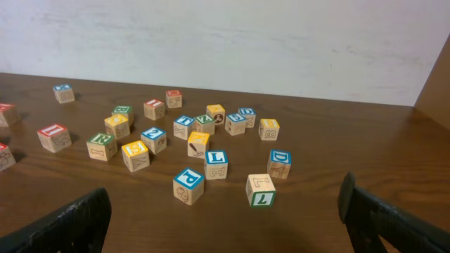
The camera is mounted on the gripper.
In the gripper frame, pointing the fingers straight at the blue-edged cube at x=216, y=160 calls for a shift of 11 mm to the left and 108 mm down.
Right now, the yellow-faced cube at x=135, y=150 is 267 mm from the gripper tips.
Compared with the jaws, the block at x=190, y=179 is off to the left.
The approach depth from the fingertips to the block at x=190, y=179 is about 160 mm.
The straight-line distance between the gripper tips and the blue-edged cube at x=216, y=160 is 229 mm.
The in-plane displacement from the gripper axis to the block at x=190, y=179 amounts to 42 mm to the left and 109 mm down.
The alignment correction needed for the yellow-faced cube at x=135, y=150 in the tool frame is 128 mm to the left and 99 mm down.
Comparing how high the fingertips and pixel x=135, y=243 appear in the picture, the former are higher.
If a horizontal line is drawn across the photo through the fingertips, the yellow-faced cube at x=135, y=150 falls above it.
